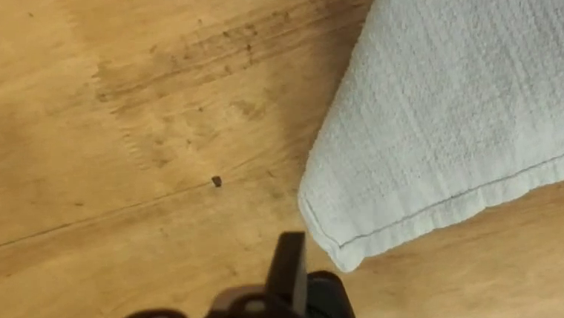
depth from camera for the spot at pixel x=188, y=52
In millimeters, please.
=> 262
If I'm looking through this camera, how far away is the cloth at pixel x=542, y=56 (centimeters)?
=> 23.5
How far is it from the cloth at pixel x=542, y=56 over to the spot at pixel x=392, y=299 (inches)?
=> 6.3
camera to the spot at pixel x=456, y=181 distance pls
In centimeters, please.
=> 26.8
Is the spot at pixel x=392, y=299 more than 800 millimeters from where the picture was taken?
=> no
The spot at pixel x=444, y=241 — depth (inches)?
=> 11.5
